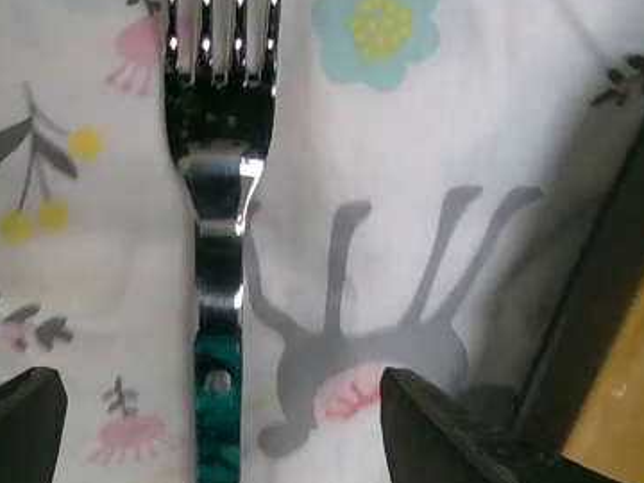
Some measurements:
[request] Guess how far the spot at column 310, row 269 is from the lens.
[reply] approximately 16.9 cm
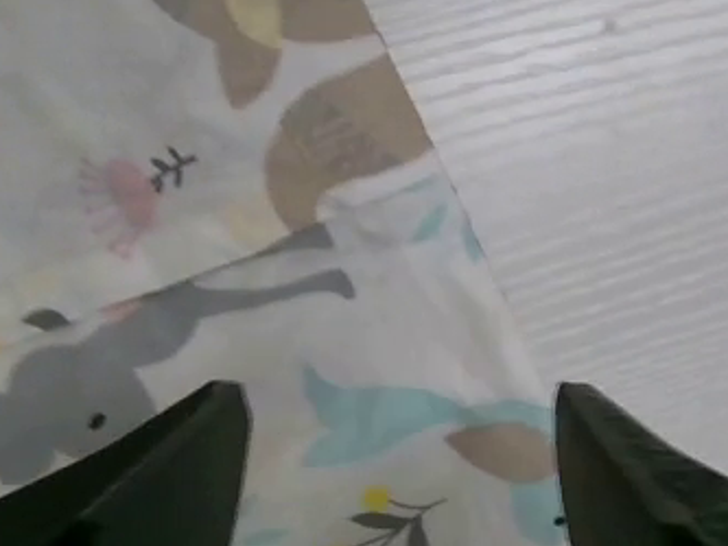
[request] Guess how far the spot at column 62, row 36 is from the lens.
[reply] approximately 20.3 cm
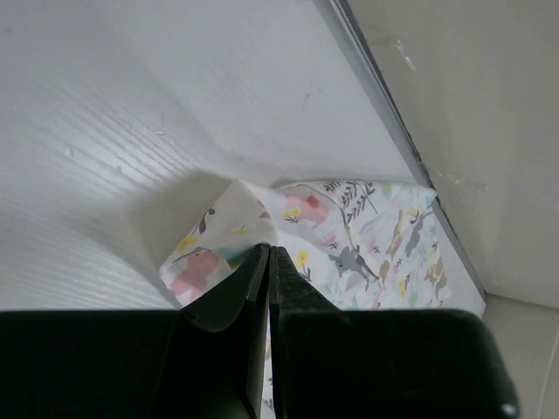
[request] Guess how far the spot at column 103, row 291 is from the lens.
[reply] approximately 19.4 cm
